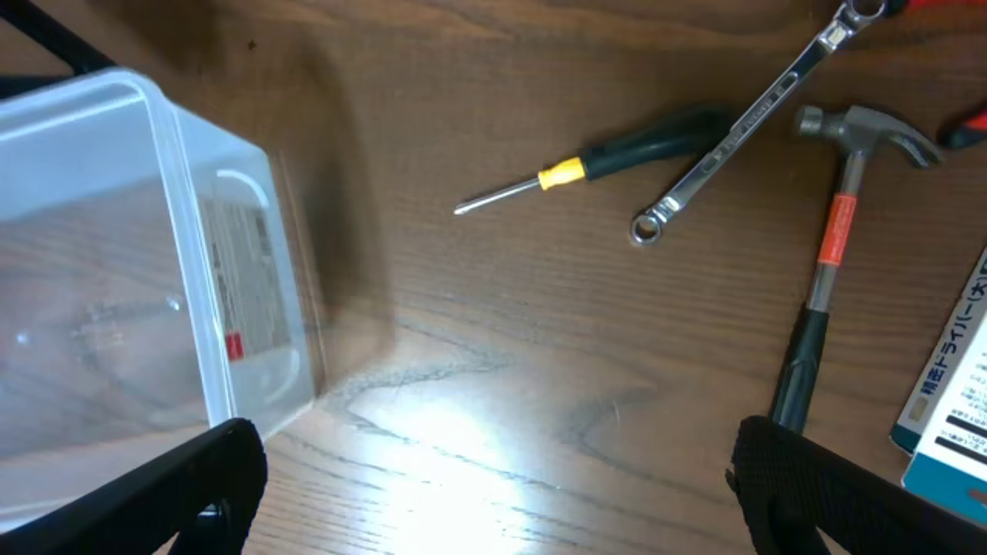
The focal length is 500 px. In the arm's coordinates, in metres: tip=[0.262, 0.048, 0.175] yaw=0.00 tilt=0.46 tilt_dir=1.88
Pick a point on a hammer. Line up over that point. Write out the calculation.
Hammer: pixel (861, 128)
Where the gripper would land: (541, 341)
Gap right in the picture ≈ 0.157 m
Gap up in the picture ≈ 0.108 m
Picture right, in the arm's axes = (cos(yaw), sin(yaw)) = (cos(0.00), sin(0.00)) = (1.000, 0.000)
Picture up, in the arm's axes = (-sin(yaw), cos(yaw)) = (0.000, 1.000)
Move = gap right × picture right + gap up × picture up = 0.157 × (1.000, 0.000) + 0.108 × (0.000, 1.000) = (0.157, 0.108) m
New position = tip + move = (0.262, 0.048) + (0.157, 0.108) = (0.419, 0.156) m
Distance to move = √(0.157² + 0.108²) = 0.191 m
Already lined up (within 0.02 m)? 0.191 ≥ 0.02, so no
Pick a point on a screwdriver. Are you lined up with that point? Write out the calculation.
Screwdriver: pixel (690, 130)
Where the gripper would land: (541, 341)
Gap right in the picture ≈ 0.076 m
Gap up in the picture ≈ 0.110 m
Picture right, in the arm's axes = (cos(yaw), sin(yaw)) = (cos(0.00), sin(0.00)) = (1.000, 0.000)
Picture up, in the arm's axes = (-sin(yaw), cos(yaw)) = (0.000, 1.000)
Move = gap right × picture right + gap up × picture up = 0.076 × (1.000, 0.000) + 0.110 × (0.000, 1.000) = (0.076, 0.110) m
New position = tip + move = (0.262, 0.048) + (0.076, 0.110) = (0.338, 0.158) m
Distance to move = √(0.076² + 0.110²) = 0.134 m
Lined up (within 0.02 m)? 0.134 ≥ 0.02, so no
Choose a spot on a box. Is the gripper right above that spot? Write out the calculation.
Box: pixel (950, 349)
Where the gripper would land: (541, 341)
Gap right in the picture ≈ 0.196 m
Gap up in the picture ≈ 0.001 m
Picture right, in the arm's axes = (cos(yaw), sin(yaw)) = (cos(0.00), sin(0.00)) = (1.000, 0.000)
Picture up, in the arm's axes = (-sin(yaw), cos(yaw)) = (0.000, 1.000)
Move = gap right × picture right + gap up × picture up = 0.196 × (1.000, 0.000) + 0.001 × (0.000, 1.000) = (0.196, 0.001) m
New position = tip + move = (0.262, 0.048) + (0.196, 0.001) = (0.458, 0.049) m
Distance to move = √(0.196² + 0.001²) = 0.196 m
Lined up (within 0.02 m)? 0.196 ≥ 0.02, so no
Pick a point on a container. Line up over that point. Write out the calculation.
Container: pixel (151, 330)
Where the gripper would land: (541, 341)
Gap right in the picture ≈ -0.250 m
Gap up in the picture ≈ 0.001 m
Picture right, in the arm's axes = (cos(yaw), sin(yaw)) = (cos(0.00), sin(0.00)) = (1.000, 0.000)
Picture up, in the arm's axes = (-sin(yaw), cos(yaw)) = (0.000, 1.000)
Move = gap right × picture right + gap up × picture up = -0.250 × (1.000, 0.000) + 0.001 × (0.000, 1.000) = (-0.250, 0.001) m
New position = tip + move = (0.262, 0.048) + (-0.250, 0.001) = (0.012, 0.049) m
Distance to move = √((-0.250)² + 0.001²) = 0.250 m
Already lined up (within 0.02 m)? 0.250 ≥ 0.02, so no
